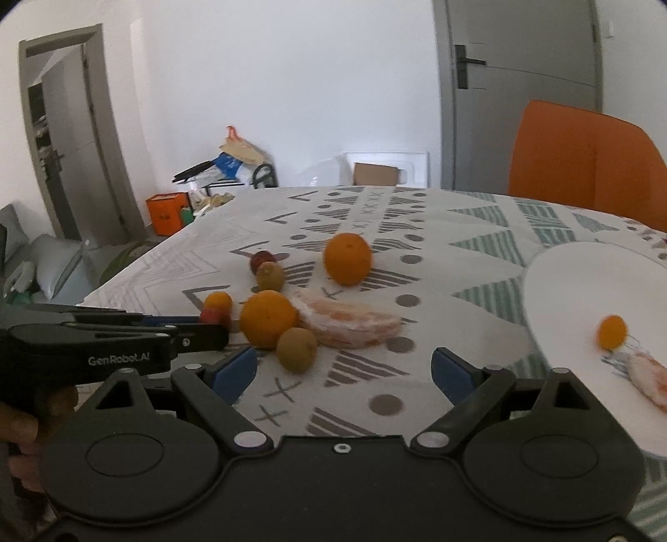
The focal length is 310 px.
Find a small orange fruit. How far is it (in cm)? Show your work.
Pixel: (348, 257)
Edge pixels: (331, 239), (364, 278)
Span in pixels = sqrt((364 - 331)**2 + (278 - 239)**2) = 51 px
Physical span ~ 4.2 cm
Distance = focal length * physical span / span in pixels = 310 * 4.2 / 51 = 25.5 cm
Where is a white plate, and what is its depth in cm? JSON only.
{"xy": [575, 284], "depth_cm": 19.5}
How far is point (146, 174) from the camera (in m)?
2.20
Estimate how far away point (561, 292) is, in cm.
19.1
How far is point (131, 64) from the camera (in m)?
1.66
